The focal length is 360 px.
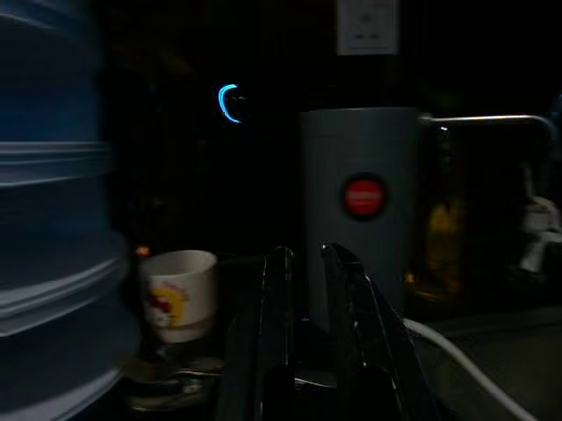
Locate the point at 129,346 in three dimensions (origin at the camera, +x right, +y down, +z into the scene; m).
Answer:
(-0.155, 0.138, 0.355)

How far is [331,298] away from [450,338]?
410mm

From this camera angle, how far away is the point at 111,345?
0.35 metres

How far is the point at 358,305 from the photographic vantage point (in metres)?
0.08

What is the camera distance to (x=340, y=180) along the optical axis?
34.3 cm

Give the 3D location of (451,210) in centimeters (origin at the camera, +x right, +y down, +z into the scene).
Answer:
(21.0, 0.2, 44.6)

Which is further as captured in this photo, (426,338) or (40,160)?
(426,338)

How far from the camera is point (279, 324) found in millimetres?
74

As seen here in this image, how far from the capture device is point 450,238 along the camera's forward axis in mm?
454

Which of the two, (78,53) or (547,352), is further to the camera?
(547,352)

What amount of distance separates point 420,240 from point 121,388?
1.236ft

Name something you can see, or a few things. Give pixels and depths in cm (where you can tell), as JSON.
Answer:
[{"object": "grey canister", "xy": [360, 202], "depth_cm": 34.3}, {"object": "blue-tinted stacked container", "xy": [52, 228]}, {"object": "white cup", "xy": [179, 295], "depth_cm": 36.4}, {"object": "white hose", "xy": [472, 367], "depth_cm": 40.5}]

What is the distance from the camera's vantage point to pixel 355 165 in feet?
1.11

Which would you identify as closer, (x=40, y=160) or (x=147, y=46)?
(x=40, y=160)

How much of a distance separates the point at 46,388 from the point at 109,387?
48 mm

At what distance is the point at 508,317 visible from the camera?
0.45 metres

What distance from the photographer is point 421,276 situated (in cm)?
48.0

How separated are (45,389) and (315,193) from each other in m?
0.29
